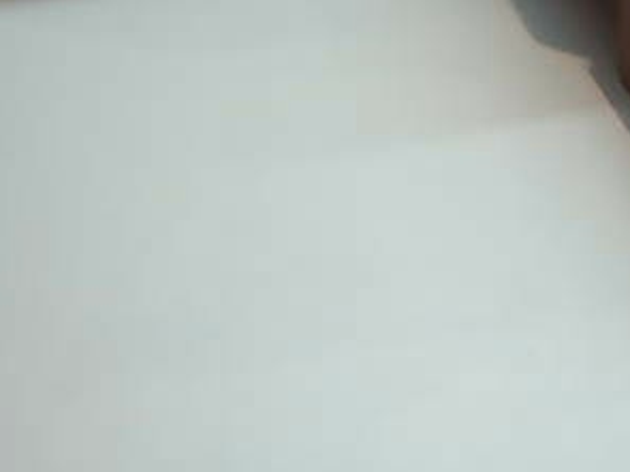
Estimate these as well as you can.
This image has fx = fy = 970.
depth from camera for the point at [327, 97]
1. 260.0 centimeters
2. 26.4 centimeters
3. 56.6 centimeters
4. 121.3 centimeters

3

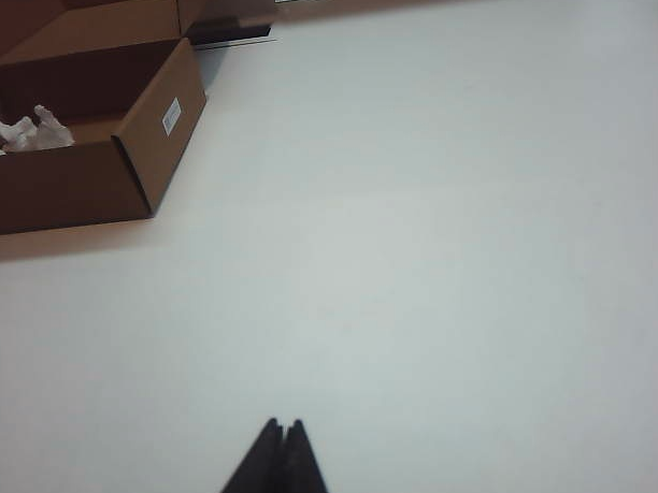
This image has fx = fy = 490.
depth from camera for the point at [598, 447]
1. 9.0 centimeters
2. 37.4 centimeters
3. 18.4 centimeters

3

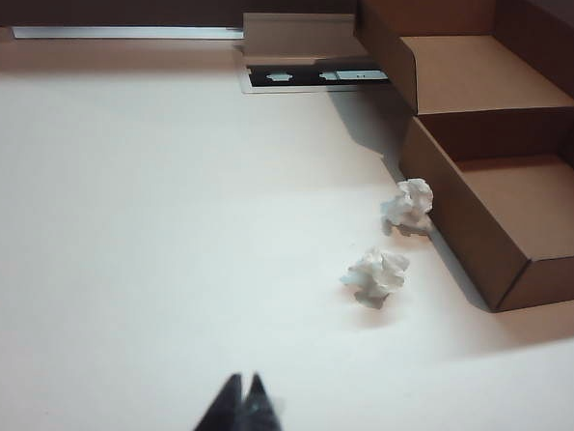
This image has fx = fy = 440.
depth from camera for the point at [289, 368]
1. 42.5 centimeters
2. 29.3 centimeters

2

